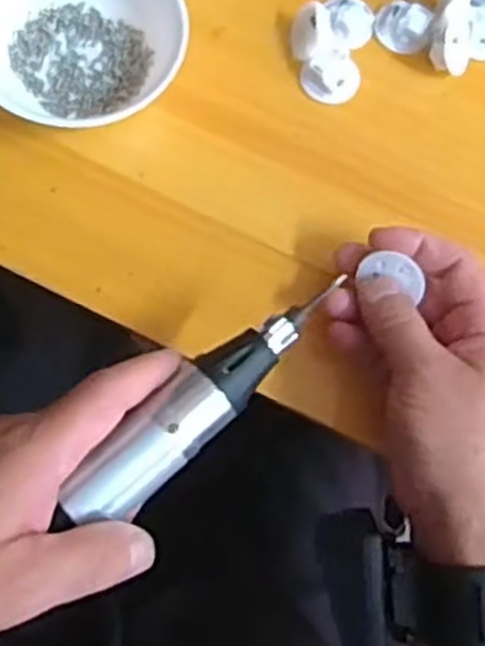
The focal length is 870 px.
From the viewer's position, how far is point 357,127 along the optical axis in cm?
49.4

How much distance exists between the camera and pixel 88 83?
1.548ft

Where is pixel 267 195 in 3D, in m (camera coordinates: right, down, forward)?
(0.013, -0.071, 0.480)

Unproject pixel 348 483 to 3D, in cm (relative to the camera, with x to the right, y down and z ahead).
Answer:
(6.2, 9.5, 54.6)

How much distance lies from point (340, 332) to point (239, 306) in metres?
0.06

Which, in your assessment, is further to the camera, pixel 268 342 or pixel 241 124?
pixel 241 124

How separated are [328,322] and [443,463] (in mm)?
92

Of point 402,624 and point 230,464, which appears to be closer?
point 402,624

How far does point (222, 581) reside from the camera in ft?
1.73

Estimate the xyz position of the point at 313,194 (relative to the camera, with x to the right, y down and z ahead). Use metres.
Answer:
(0.038, -0.072, 0.481)

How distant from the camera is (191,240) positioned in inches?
18.60

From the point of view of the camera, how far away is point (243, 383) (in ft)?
1.26

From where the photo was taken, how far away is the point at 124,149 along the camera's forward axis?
0.47 metres

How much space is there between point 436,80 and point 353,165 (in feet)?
0.23

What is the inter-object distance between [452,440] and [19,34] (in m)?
0.31

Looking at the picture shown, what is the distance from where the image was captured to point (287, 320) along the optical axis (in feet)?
1.30

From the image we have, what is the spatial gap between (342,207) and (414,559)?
0.18m

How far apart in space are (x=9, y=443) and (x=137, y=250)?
0.16 metres

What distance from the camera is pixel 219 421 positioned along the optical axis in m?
0.38

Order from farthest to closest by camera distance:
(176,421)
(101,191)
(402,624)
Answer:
(101,191) → (402,624) → (176,421)

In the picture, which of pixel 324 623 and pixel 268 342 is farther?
pixel 324 623

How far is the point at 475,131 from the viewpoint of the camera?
1.686 feet

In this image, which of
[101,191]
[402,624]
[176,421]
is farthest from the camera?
[101,191]
